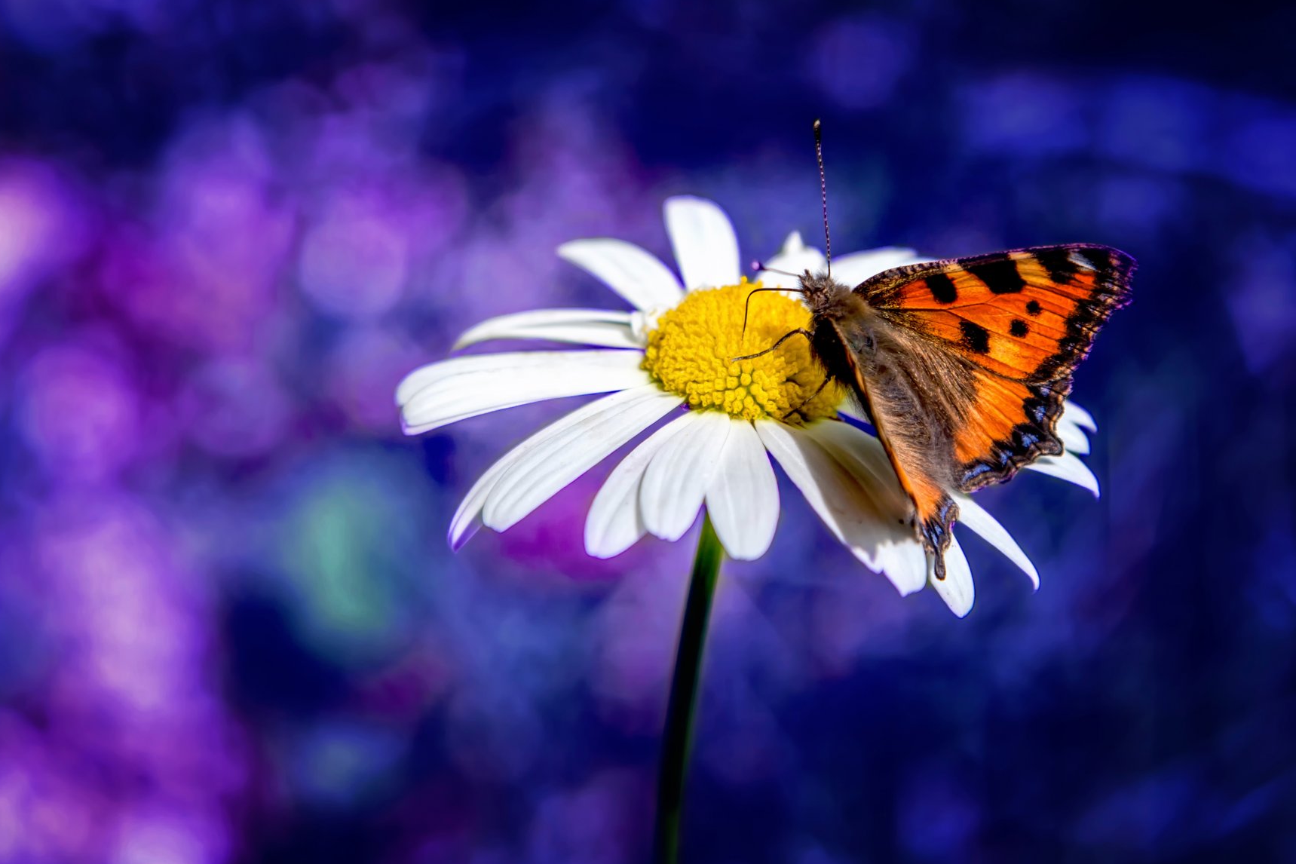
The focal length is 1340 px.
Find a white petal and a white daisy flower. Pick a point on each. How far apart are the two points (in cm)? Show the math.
White petal: pixel (515, 384), depth ≈ 11.5 cm
White daisy flower: pixel (709, 417), depth ≈ 10.8 cm
Difference in the image plane ≈ 1.6 cm
Depth difference = 11.5 - 10.8 = 0.7 cm
Straight-line distance = √(difference in the image plane² + depth difference²) = √(1.6² + 0.7²) = 1.7 cm
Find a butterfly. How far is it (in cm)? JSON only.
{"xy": [962, 363], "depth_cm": 11.0}
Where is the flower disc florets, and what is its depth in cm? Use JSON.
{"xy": [723, 338], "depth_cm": 11.0}
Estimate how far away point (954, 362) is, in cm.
11.0
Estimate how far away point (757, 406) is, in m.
0.108
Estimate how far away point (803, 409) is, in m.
0.108
